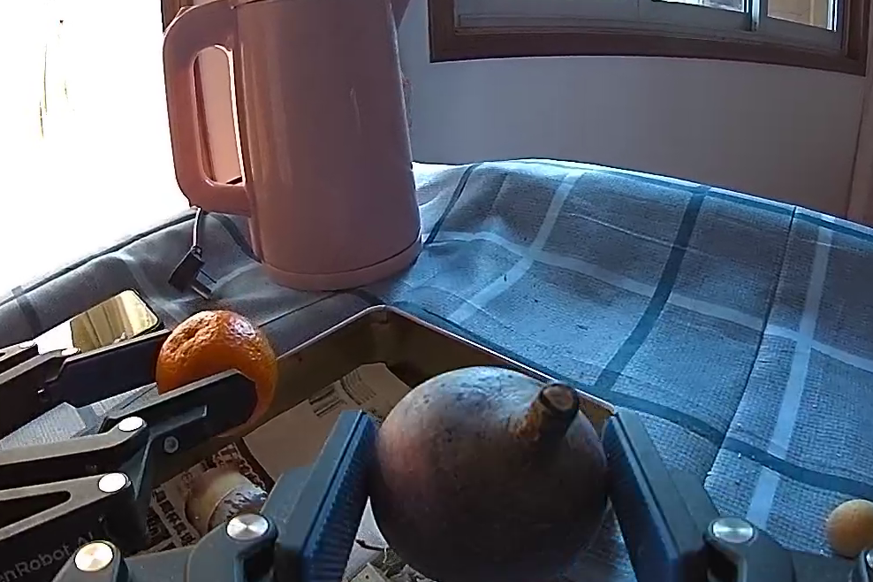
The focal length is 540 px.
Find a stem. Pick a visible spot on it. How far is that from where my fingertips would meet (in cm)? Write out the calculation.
Where the fingertips would meet: pixel (490, 431), depth ≈ 12.9 cm
Stem: pixel (548, 415), depth ≈ 9.1 cm
Ahead = object depth - fingertip depth = 9.1 - 12.9 = -3.8 cm
Right of the fingertips ≈ 1.0 cm
Down from the fingertips ≈ -1.4 cm
Distance = sqrt(ahead^2 + right^2 + down^2) = sqrt((-3.8)^2 + 1.0^2 + (-1.4)^2) = 4.2 cm
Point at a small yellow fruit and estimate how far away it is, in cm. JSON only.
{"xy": [852, 524], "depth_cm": 17.3}
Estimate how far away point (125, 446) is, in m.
0.11
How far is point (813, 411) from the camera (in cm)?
25.7
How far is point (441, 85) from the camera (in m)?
1.12
